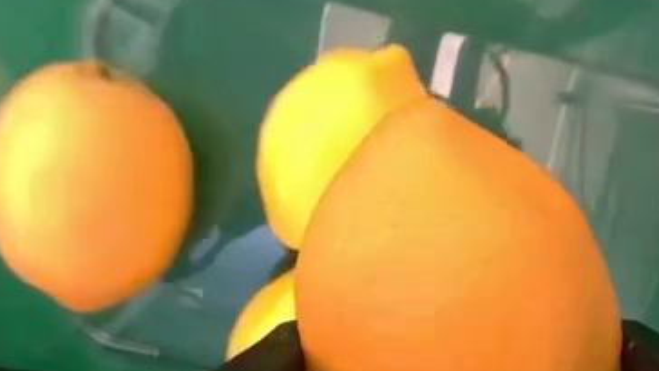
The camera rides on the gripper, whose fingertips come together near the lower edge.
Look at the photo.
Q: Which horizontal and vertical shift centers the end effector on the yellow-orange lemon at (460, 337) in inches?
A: left 0.1 / up 0.6
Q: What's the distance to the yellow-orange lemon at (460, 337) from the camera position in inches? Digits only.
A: 3.3
